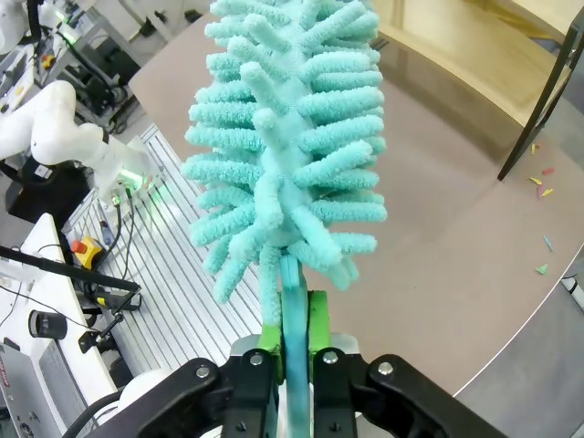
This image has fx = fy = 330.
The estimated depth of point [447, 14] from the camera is 457 mm.
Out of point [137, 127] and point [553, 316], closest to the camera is point [553, 316].
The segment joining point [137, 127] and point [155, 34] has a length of 1077 mm.
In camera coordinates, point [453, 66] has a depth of 425 mm.
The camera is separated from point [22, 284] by 876 mm.
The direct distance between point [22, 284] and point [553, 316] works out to 2092 mm.
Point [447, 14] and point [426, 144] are 255 mm apart.
